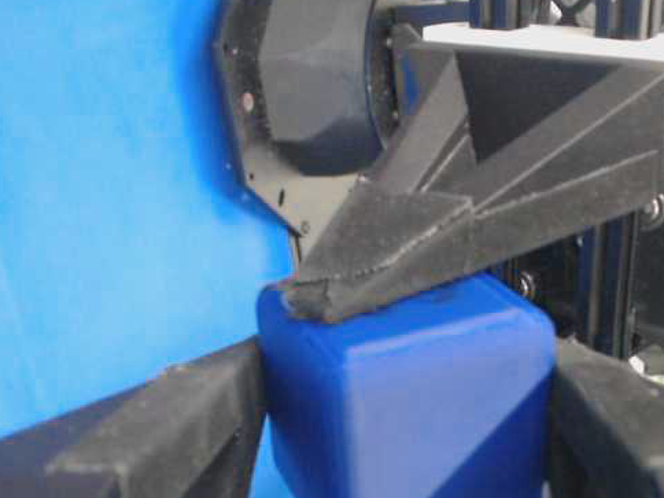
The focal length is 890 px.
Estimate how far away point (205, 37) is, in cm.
51.1
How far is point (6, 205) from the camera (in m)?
0.392
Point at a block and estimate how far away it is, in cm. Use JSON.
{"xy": [410, 435], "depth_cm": 13.5}
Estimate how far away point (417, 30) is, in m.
0.523
